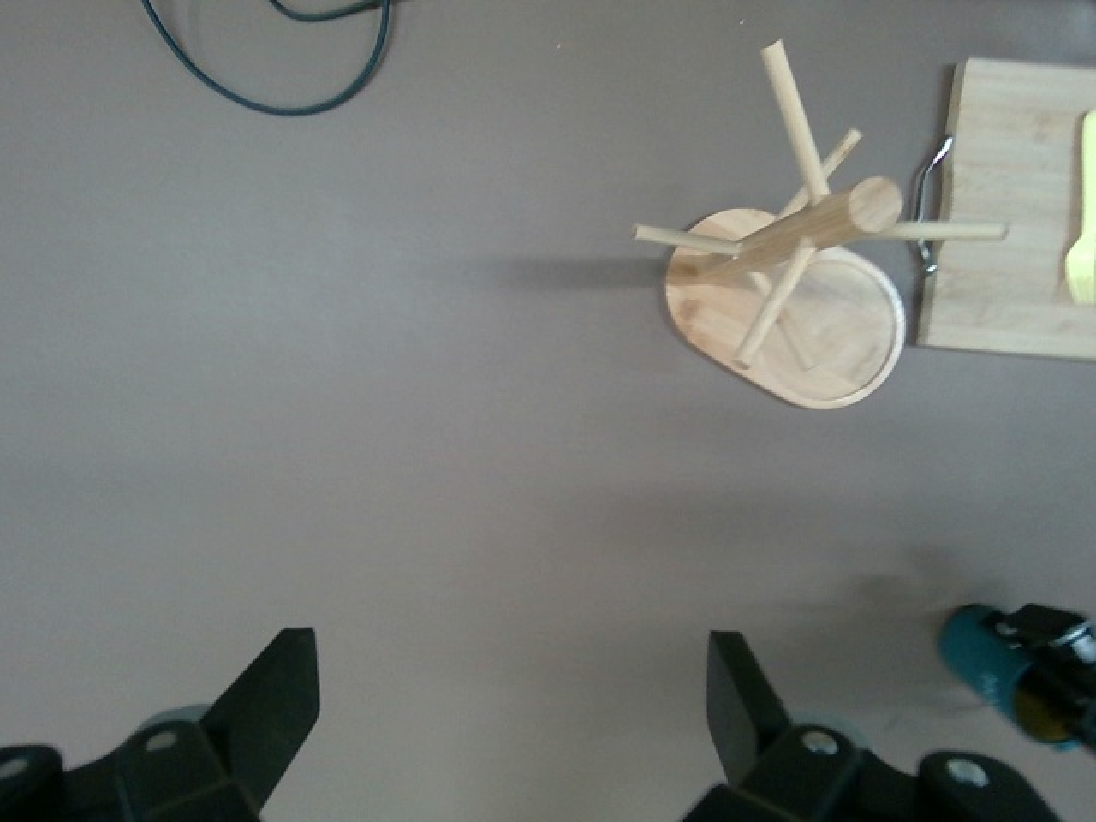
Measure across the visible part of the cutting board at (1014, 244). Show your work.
Actual size ≈ 23.9 cm
Edges: (1006, 351), (1029, 64)
Size in the image = sqrt((1029 - 1006)^2 + (351 - 64)^2) = 288 px
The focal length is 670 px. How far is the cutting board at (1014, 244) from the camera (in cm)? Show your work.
Depth = focal length * actual size / size in the image = 670 * 23.9 / 288 = 55.6 cm
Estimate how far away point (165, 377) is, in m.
0.578
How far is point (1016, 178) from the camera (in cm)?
56.0
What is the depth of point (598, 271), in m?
0.577
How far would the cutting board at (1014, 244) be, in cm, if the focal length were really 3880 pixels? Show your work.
Depth = focal length * actual size / size in the image = 3880 * 23.9 / 288 = 322.0 cm
